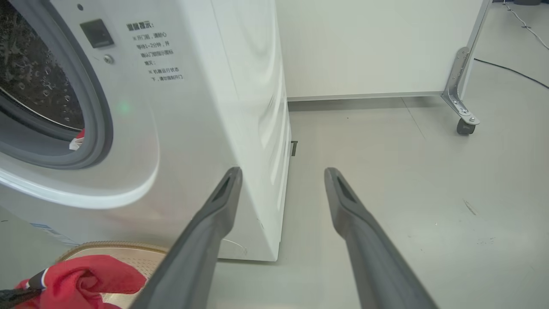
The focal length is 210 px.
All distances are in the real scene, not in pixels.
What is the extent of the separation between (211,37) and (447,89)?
3.044 feet

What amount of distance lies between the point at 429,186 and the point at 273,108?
50.0 centimetres

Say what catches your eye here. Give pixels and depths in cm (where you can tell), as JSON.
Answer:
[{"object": "cable", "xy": [511, 70]}, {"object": "white panel", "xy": [364, 42], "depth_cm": 71.6}, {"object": "castor", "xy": [465, 126], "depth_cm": 69.0}]

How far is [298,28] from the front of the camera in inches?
28.32

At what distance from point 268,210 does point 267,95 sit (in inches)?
9.07

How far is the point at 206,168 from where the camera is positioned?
0.270m

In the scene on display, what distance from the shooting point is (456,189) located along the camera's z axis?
0.574 meters

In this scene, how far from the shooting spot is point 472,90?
3.029ft

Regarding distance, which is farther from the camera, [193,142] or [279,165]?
[279,165]

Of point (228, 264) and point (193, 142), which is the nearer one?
point (193, 142)

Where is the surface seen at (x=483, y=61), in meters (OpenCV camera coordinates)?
(1.365, -0.686, 1.297)

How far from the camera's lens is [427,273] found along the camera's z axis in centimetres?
43.7

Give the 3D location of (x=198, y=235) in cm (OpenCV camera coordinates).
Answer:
(-2.6, 2.4, 7.4)

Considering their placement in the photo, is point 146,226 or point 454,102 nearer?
point 146,226

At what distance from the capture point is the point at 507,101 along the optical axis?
2.739 feet

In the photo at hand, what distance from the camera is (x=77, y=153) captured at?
0.305 meters

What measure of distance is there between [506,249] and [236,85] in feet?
2.178

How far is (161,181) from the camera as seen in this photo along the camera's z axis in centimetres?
29.8
